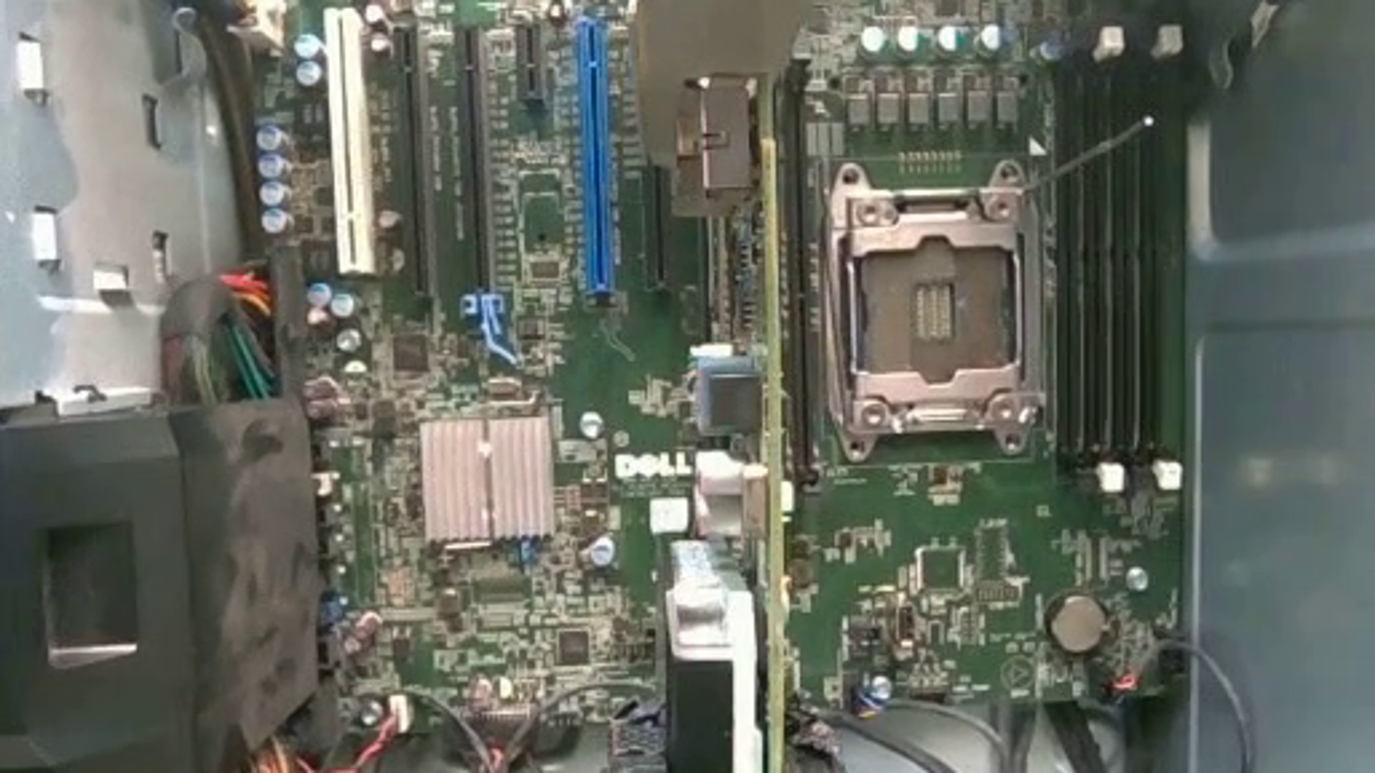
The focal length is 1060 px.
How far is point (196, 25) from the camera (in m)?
0.320
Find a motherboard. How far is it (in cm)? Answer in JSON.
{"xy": [539, 394], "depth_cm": 36.5}
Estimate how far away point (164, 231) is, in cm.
30.4
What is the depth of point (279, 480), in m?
0.315
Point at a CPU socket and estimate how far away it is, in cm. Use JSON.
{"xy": [929, 266], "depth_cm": 36.7}
